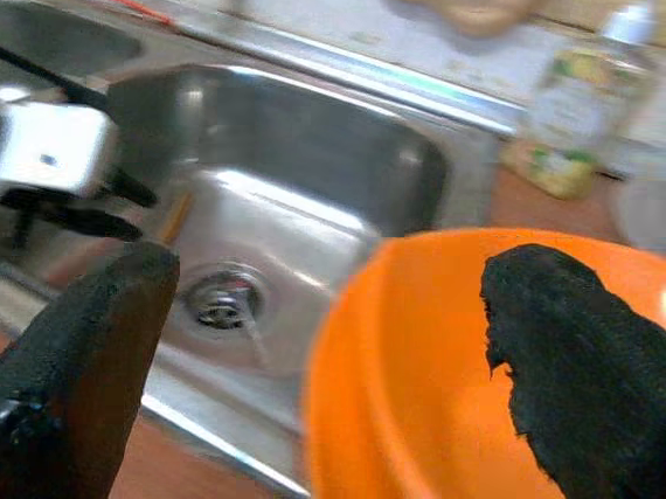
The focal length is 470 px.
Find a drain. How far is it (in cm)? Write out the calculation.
Pixel: (223, 300)
Endpoints: (184, 302), (261, 298)
Apparent size = √((261 − 184)² + (302 − 298)²) = 77 px
Real size ≈ 7.8 cm
Depth = focal length × real size / apparent size = 470 × 7.8 / 77 = 47.6 cm
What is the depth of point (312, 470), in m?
0.161
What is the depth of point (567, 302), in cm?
7.5
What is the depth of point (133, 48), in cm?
57.3
